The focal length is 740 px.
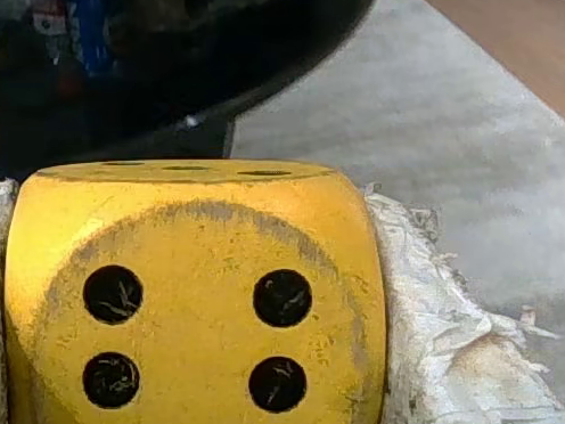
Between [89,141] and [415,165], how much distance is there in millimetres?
804

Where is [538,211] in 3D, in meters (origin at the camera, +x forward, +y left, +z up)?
(1.178, -0.361, -0.002)

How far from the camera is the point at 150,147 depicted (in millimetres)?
530

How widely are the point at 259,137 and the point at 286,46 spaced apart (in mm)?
650

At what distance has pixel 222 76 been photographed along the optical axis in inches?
23.56

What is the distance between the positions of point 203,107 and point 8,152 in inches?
5.93

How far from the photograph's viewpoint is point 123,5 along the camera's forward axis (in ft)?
2.286

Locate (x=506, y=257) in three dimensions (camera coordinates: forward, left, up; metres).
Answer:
(1.099, -0.297, -0.064)

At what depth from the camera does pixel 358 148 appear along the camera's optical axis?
1280 millimetres

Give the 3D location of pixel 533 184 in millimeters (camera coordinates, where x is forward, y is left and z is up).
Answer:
(1227, -369, 40)

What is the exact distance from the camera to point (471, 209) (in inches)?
46.22

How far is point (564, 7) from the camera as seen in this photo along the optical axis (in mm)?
1697

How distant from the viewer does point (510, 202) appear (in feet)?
3.902

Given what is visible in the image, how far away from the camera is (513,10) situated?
1.685 m

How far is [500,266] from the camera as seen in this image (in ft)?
3.549
